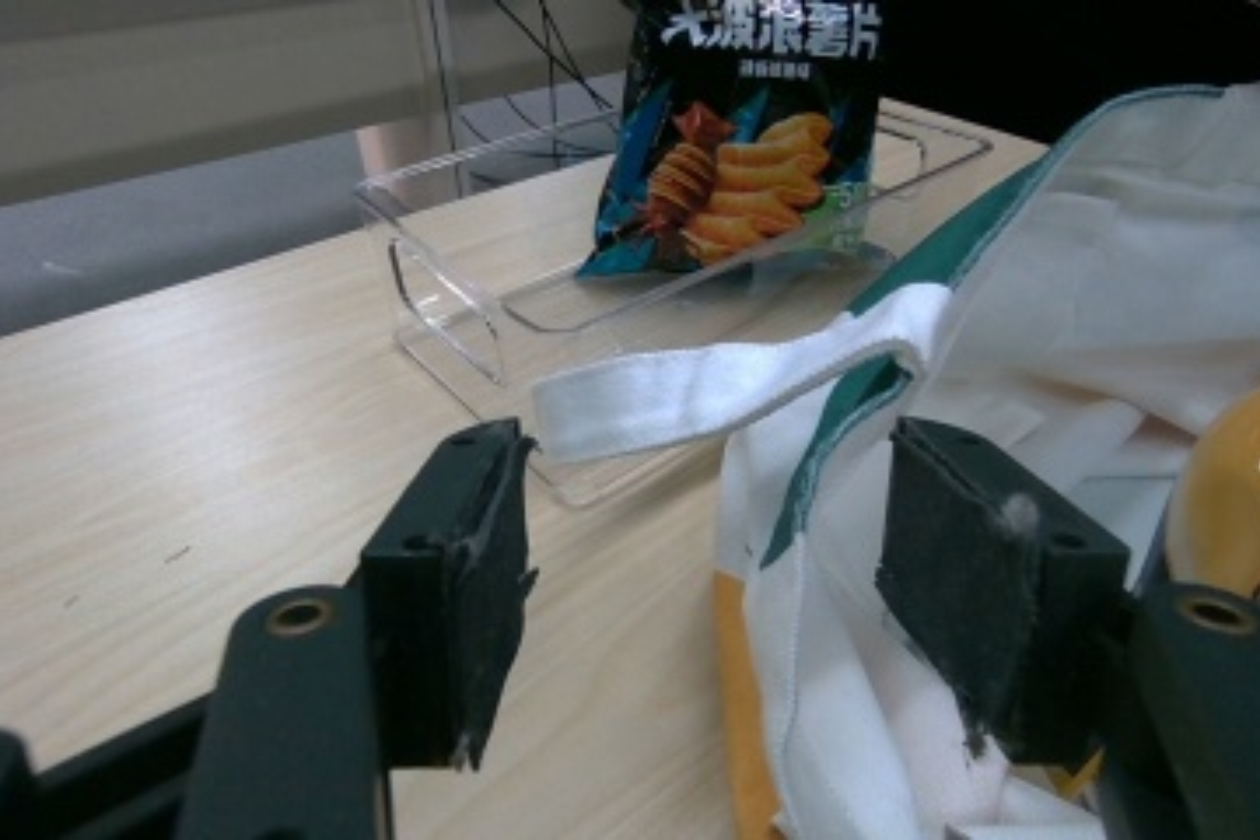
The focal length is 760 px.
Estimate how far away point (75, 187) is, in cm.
122.0
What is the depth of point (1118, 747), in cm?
6.6
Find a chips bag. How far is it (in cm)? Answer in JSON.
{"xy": [754, 71], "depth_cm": 32.5}
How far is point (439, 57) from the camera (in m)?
1.47
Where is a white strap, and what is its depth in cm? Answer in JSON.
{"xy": [649, 400], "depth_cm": 17.3}
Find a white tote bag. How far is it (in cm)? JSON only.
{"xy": [1160, 271], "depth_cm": 25.7}
